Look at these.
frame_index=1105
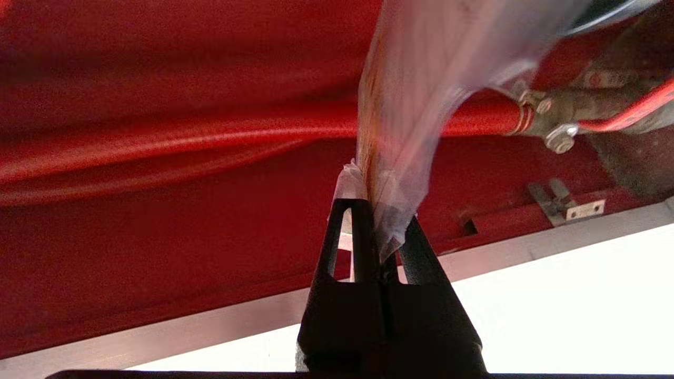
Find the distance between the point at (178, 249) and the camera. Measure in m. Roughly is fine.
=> About 0.24 meters
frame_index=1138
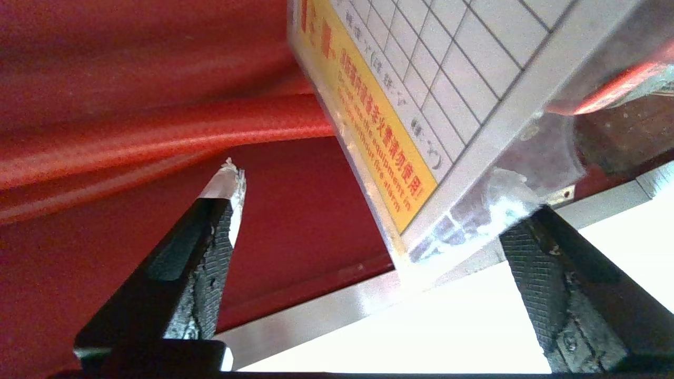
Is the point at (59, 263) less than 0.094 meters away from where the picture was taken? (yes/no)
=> No
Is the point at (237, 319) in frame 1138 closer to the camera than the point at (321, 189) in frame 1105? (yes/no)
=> Yes
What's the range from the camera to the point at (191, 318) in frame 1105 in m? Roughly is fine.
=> About 0.20 meters
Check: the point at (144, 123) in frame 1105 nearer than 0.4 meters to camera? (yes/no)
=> Yes
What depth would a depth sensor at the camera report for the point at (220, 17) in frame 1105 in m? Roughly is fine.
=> About 0.19 meters
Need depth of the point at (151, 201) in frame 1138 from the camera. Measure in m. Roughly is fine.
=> About 0.23 meters
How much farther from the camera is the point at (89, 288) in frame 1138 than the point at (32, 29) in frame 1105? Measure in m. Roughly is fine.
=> 0.04 meters
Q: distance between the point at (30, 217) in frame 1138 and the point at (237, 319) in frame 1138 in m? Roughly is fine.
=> About 0.14 meters
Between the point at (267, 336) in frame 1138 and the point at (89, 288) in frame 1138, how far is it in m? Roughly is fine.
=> About 0.11 meters
